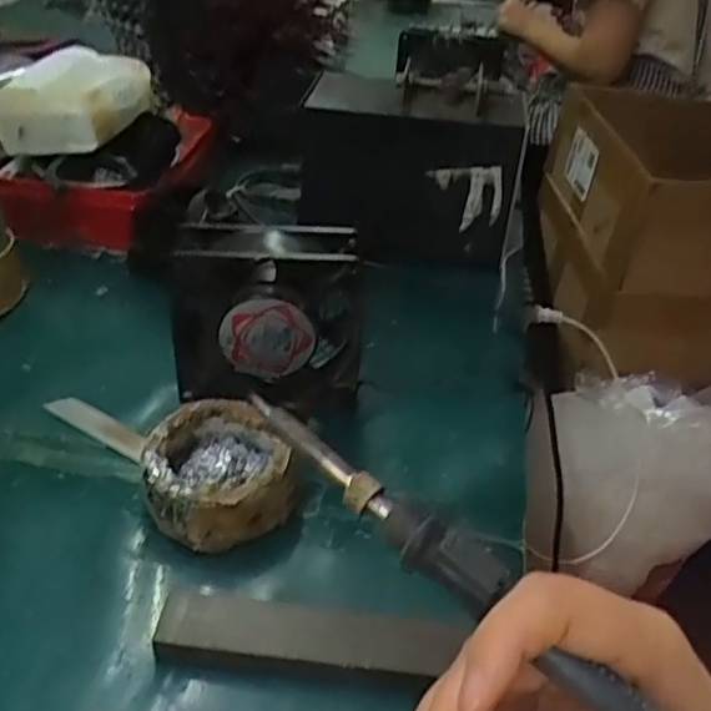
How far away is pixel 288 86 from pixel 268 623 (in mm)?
564

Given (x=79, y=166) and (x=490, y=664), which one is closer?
(x=490, y=664)

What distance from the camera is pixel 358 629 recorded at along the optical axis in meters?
0.360

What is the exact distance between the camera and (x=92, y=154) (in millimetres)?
664

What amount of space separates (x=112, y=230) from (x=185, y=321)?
0.228 meters

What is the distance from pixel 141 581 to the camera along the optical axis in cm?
39.2

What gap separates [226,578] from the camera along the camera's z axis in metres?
0.397

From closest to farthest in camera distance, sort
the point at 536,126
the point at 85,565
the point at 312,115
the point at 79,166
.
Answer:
the point at 85,565 → the point at 312,115 → the point at 79,166 → the point at 536,126

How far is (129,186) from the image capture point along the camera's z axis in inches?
24.86

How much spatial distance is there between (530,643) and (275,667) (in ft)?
0.611

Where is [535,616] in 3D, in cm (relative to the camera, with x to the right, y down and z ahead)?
(4.9, 7.1, 20.2)

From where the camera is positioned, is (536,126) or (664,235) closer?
(664,235)

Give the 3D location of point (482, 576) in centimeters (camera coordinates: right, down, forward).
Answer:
(3.7, 6.5, 21.8)

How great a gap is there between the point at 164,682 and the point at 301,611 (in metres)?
0.071

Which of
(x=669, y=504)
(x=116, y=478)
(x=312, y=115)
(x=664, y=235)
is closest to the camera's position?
(x=116, y=478)

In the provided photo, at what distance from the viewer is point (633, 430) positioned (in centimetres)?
77.6

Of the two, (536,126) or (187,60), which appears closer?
(187,60)

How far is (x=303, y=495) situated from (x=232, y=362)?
0.099m

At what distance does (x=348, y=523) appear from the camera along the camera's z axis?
17.00 inches

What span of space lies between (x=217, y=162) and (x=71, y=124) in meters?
0.262

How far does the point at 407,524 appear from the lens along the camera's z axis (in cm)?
22.8

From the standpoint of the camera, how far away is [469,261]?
0.676 metres

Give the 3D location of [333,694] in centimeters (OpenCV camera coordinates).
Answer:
(-1.0, 15.6, 34.2)
